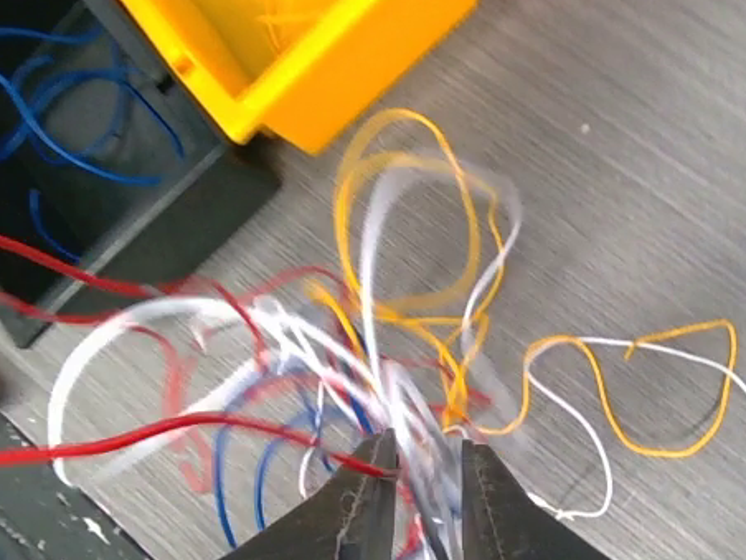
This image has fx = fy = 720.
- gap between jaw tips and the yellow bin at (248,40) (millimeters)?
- 271 millimeters
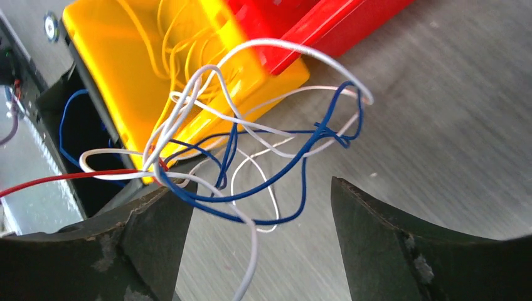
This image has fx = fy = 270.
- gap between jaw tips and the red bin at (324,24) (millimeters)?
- 85 millimeters
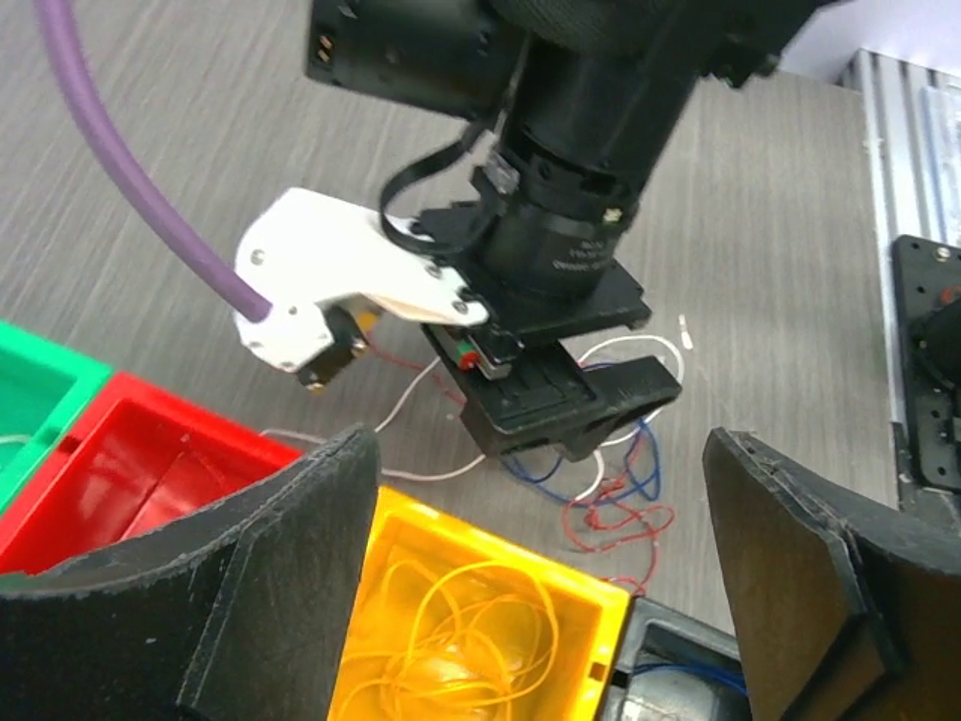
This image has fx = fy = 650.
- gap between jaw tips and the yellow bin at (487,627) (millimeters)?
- 222 millimeters
